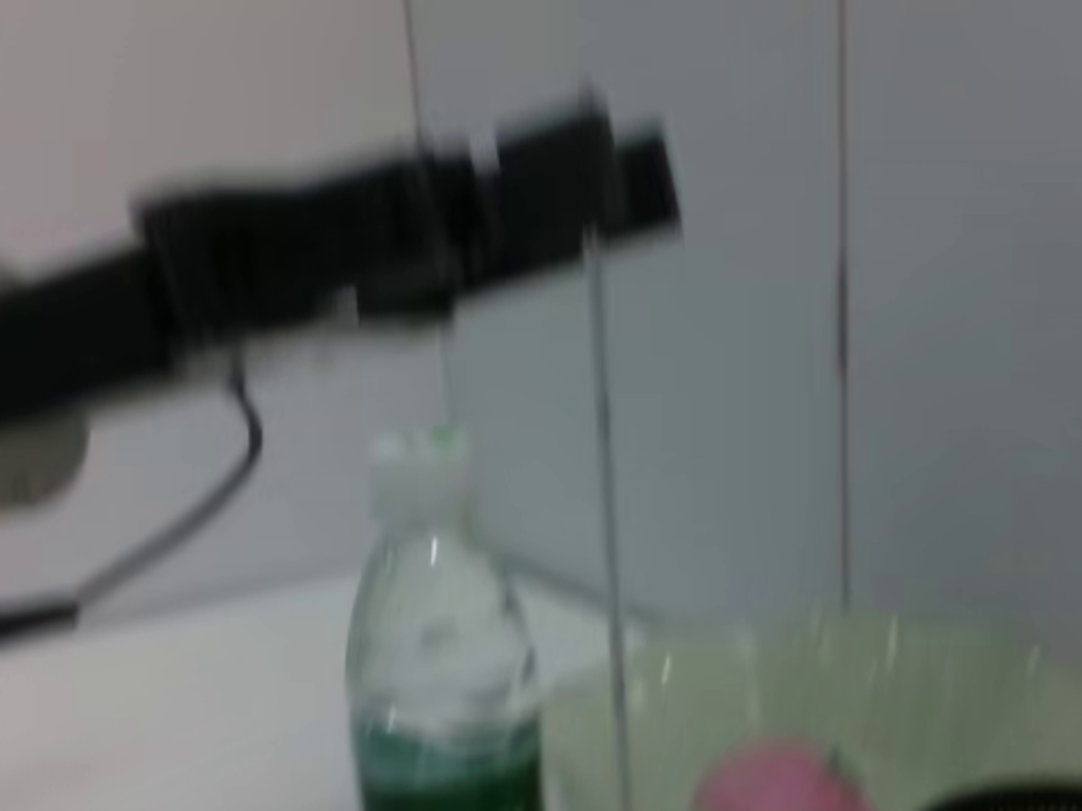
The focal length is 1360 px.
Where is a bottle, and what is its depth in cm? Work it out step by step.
Pixel: (439, 649)
Endpoints: (352, 742), (539, 725)
Size in pixels = √((539 - 352)² + (742 - 725)²) = 188 px
True size ≈ 5.6 cm
Distance = focal length · true size / size in pixels = 1360 · 5.6 / 188 = 40.5 cm
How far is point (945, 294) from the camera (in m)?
0.551
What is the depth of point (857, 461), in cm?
61.3
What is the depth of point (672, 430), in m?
0.726
